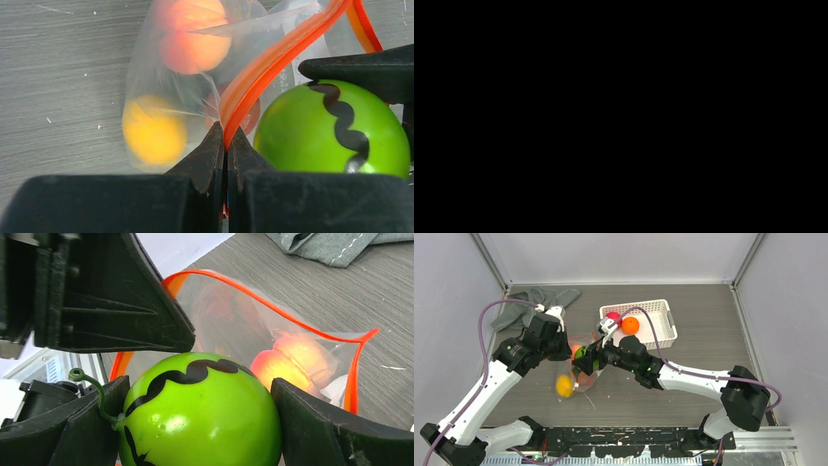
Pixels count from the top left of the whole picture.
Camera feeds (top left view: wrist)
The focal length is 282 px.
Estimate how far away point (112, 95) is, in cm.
34.2
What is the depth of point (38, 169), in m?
0.34
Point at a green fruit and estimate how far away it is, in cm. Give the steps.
Pixel: (328, 130)
Edges: (258, 122), (404, 132)
Span in pixels = sqrt((404 - 258)^2 + (132 - 122)^2) = 146 px
True span ≈ 7.3 cm
Distance = focal length * true span / span in pixels = 282 * 7.3 / 146 = 14.1 cm
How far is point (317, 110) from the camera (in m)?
0.14
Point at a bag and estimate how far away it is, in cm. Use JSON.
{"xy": [154, 29], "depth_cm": 33.3}
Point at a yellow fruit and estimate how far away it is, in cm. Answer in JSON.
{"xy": [153, 130], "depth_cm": 29.9}
